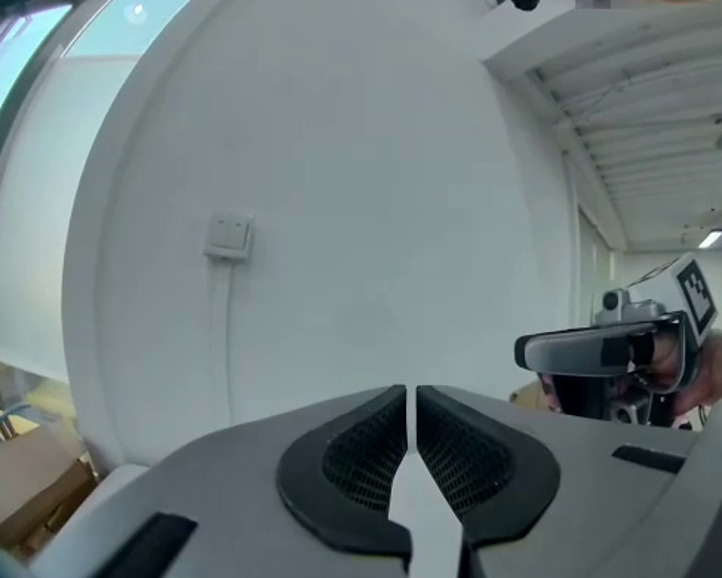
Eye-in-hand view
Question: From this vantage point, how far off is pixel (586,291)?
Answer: roughly 54.9 inches

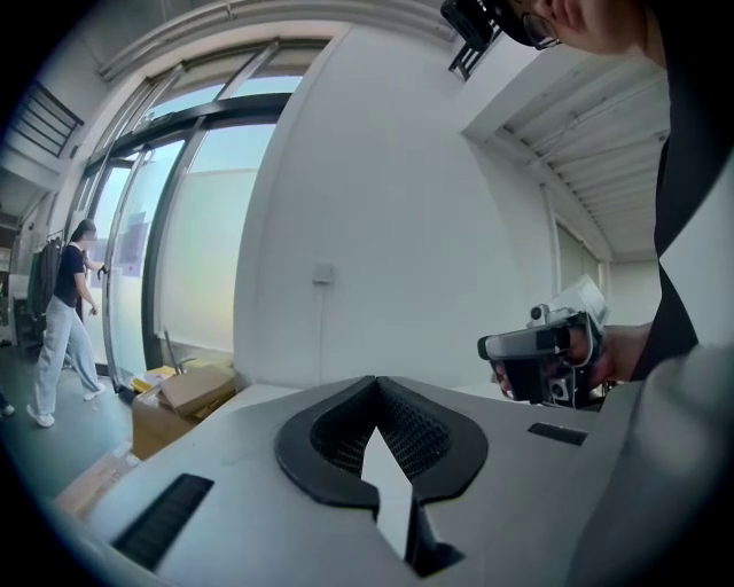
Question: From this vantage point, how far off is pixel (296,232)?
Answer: roughly 27.5 inches

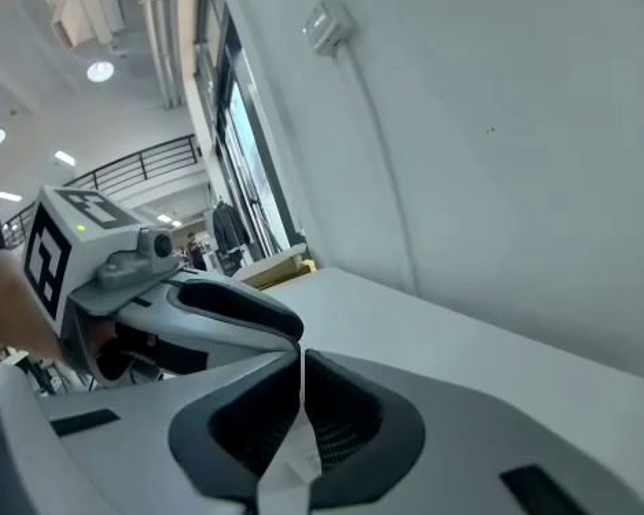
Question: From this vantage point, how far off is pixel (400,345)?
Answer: roughly 10.0 inches

